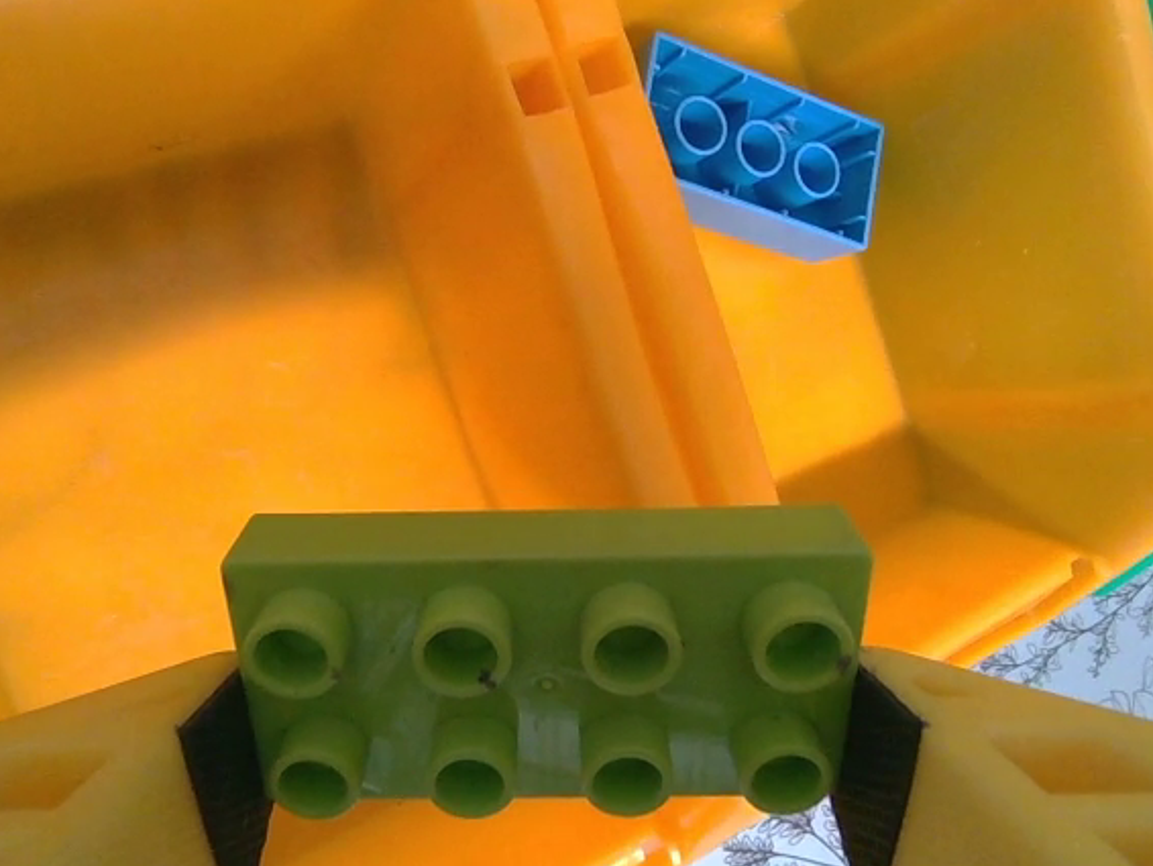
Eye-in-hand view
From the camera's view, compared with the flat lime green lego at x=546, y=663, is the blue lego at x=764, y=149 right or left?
Right.
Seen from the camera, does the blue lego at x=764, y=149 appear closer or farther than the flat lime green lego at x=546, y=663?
Farther.
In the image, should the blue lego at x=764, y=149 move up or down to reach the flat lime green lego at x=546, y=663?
Down.
